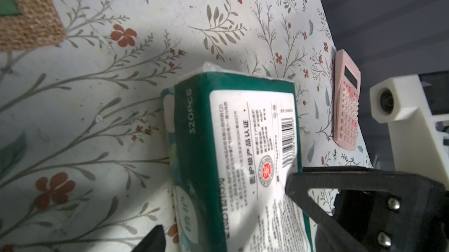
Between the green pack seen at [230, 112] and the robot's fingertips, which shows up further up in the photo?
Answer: the green pack seen at [230, 112]
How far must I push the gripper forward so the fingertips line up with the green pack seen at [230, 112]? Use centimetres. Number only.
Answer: 2.9
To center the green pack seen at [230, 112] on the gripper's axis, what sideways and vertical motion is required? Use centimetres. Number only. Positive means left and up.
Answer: [+0.4, +4.7]
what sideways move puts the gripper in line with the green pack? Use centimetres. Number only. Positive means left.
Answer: +0.4
